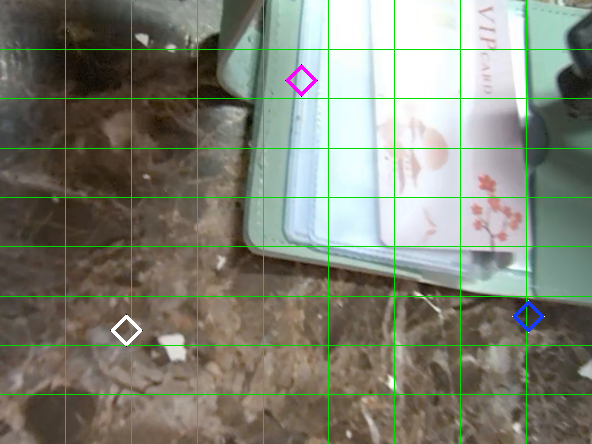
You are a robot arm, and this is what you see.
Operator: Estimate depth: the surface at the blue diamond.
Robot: 0.160 meters
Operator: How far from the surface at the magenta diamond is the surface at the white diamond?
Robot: 0.083 meters
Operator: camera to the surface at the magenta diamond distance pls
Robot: 0.129 meters
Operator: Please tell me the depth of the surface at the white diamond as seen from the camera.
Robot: 0.104 meters
